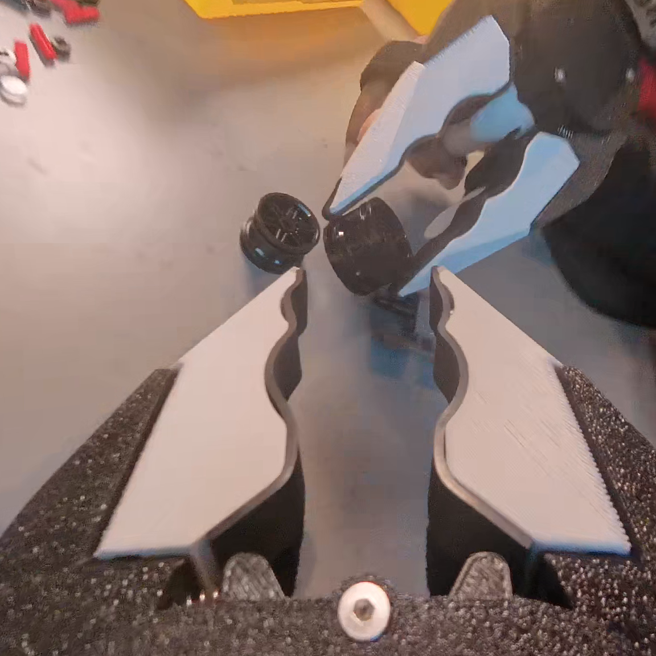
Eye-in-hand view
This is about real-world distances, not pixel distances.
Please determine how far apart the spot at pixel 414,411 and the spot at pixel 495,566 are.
Around 6.2 inches.
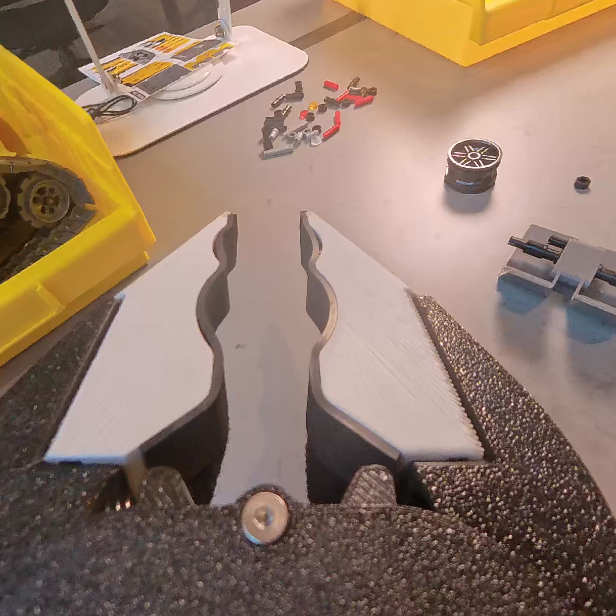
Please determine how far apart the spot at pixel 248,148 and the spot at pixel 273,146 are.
Around 0.9 inches.
